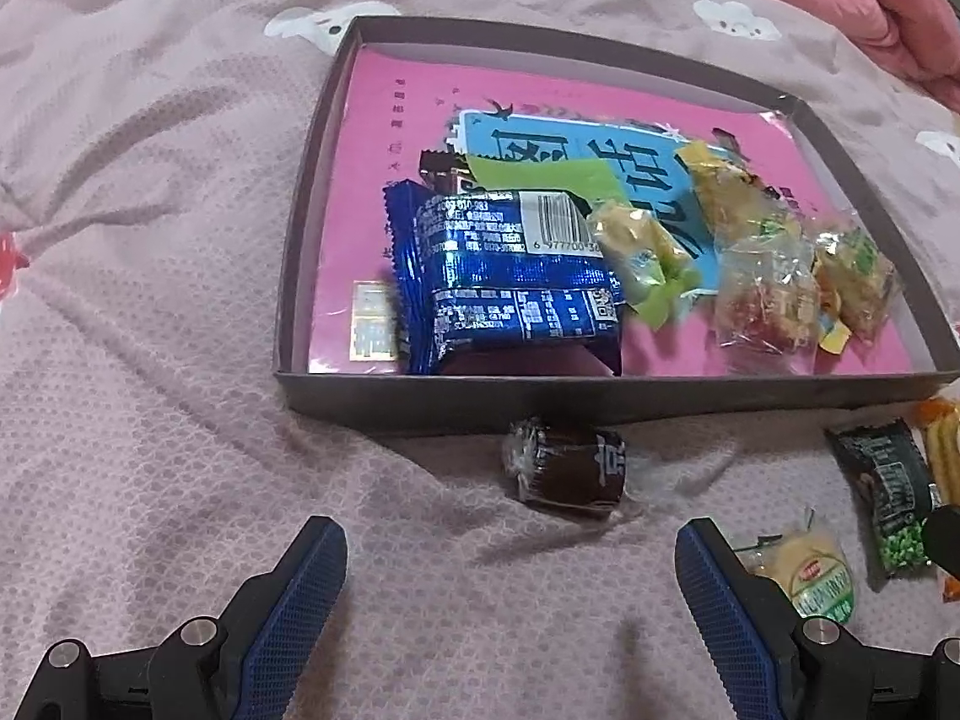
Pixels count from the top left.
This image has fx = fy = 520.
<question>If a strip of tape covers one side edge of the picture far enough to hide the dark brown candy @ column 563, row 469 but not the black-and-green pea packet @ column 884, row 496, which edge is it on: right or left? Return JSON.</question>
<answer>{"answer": "left"}</answer>
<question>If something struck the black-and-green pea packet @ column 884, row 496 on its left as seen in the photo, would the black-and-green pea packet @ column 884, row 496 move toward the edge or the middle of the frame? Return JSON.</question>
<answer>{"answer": "the edge"}</answer>
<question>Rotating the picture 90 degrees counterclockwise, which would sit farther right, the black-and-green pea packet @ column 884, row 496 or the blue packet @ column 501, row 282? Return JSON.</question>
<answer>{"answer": "the black-and-green pea packet"}</answer>
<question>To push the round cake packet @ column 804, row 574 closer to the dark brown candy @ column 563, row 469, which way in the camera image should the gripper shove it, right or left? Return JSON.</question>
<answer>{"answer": "left"}</answer>
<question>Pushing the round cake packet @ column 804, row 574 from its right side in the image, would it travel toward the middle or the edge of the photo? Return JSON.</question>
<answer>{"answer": "the middle"}</answer>
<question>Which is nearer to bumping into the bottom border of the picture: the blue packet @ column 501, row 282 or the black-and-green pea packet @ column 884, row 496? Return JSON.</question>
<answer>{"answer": "the black-and-green pea packet"}</answer>
